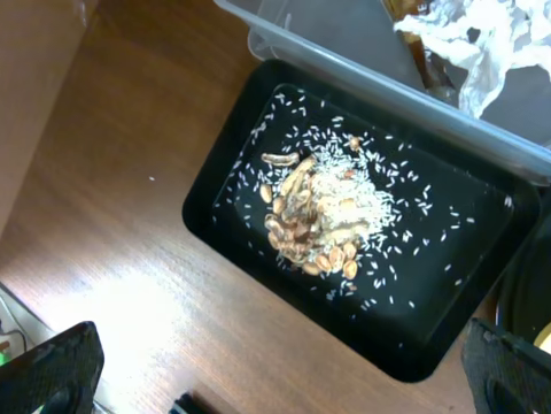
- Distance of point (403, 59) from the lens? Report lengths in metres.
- I'd estimate 0.344 metres.
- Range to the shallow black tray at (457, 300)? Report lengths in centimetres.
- The shallow black tray at (457, 300) sits about 31.8 centimetres away.
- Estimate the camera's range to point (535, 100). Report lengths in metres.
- Its depth is about 0.302 metres.
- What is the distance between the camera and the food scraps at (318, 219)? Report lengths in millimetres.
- I'd estimate 361 millimetres.
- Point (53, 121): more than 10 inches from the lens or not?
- Yes
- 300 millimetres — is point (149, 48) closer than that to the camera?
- No
